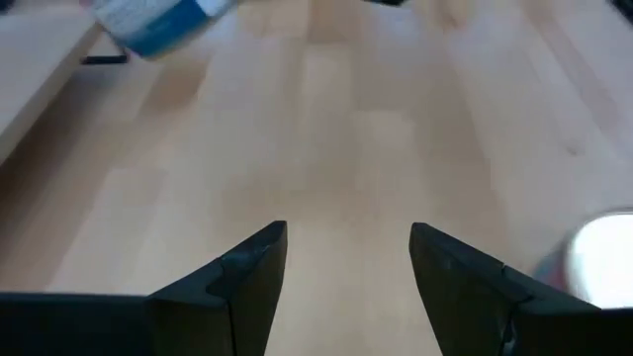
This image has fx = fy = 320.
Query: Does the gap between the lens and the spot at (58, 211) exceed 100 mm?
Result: yes
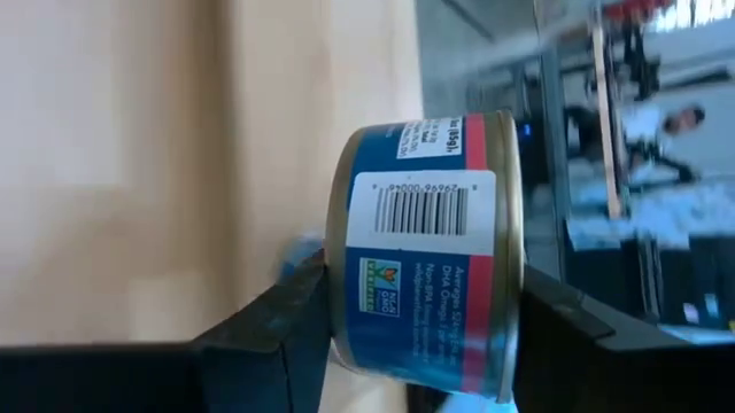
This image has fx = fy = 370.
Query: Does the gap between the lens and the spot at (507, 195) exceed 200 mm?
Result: no
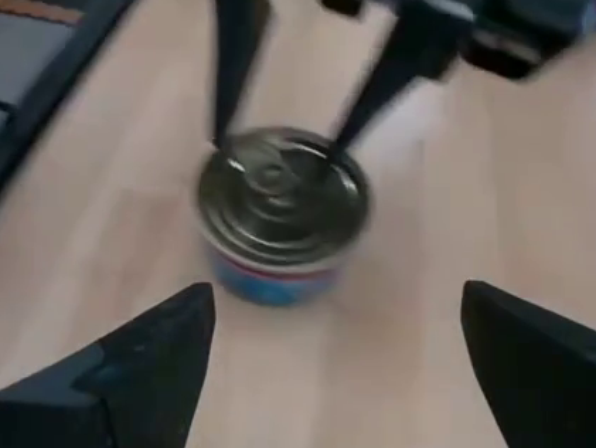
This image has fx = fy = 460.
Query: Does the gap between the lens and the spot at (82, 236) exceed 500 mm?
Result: no
